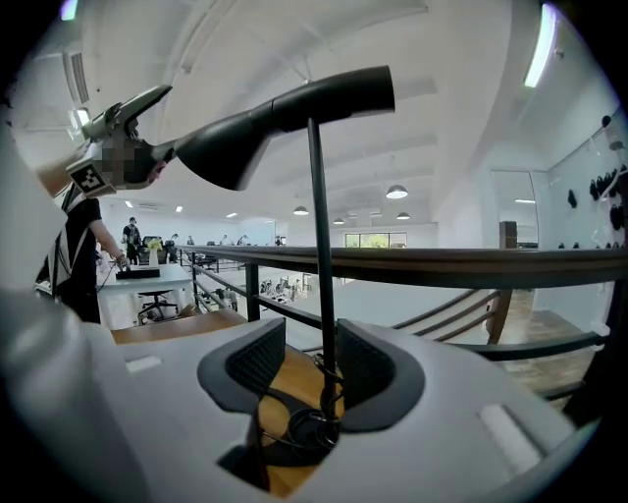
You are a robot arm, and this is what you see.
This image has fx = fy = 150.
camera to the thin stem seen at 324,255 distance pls Roughly 0.14 m.
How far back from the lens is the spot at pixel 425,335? I'd estimate 1.27 m.
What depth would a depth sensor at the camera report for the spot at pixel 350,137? 3.07 m from the camera.
